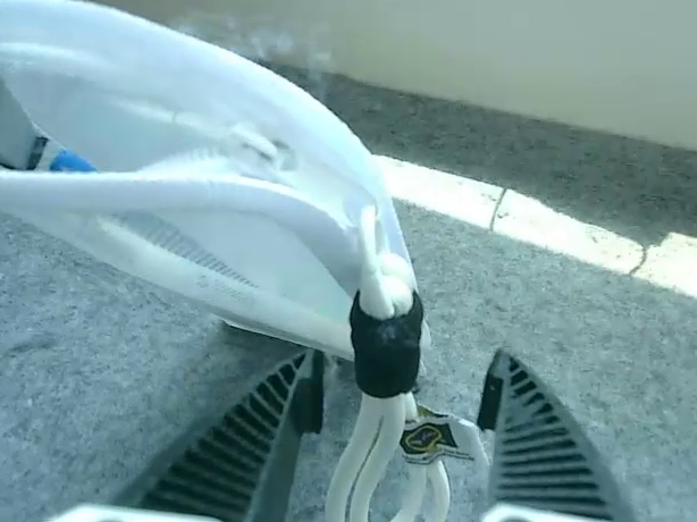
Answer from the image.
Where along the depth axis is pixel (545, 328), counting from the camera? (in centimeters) 28.6 cm
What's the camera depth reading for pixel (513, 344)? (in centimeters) 28.1 cm
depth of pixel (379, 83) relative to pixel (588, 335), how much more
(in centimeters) 22.3 cm
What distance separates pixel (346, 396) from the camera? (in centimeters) 26.7 cm
